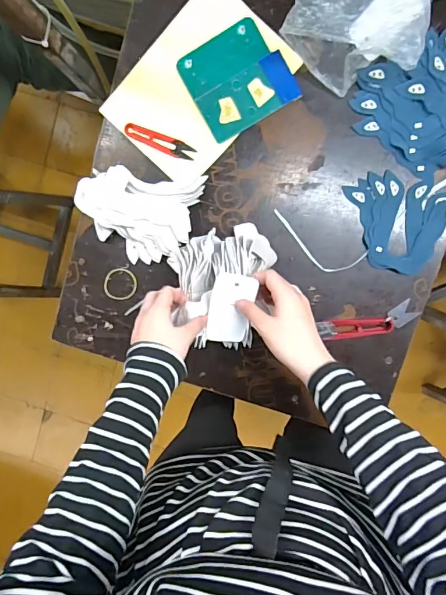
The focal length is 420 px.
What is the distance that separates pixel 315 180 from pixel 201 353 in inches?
11.33

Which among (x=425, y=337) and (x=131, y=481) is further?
(x=425, y=337)

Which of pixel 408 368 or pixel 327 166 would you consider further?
pixel 408 368

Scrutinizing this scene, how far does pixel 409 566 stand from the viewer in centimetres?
34.8

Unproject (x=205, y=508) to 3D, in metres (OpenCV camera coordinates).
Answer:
(-0.016, 0.201, 0.398)

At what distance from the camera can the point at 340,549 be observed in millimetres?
369

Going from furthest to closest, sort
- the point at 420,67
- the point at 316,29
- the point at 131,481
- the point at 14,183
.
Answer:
1. the point at 14,183
2. the point at 420,67
3. the point at 316,29
4. the point at 131,481

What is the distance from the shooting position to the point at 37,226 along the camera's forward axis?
130.4 centimetres

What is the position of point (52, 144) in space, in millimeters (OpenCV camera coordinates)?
(-526, -470, 1288)

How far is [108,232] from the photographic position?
0.586m

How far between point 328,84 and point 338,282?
0.259m

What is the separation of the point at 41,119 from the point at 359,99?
1.052 meters

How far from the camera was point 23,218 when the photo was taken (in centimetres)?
128.9

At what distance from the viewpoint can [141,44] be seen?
561mm

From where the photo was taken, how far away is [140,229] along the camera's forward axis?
54.8cm

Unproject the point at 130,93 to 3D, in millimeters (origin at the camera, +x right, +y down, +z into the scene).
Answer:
(-126, -277, 568)

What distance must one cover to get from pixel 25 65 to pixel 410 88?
2.073 feet

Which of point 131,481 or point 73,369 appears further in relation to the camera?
point 73,369

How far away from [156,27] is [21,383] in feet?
3.922

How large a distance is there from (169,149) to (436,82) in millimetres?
347

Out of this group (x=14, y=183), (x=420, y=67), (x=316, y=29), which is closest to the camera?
(x=316, y=29)

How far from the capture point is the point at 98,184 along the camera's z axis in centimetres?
54.6

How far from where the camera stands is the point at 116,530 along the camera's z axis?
14.82 inches
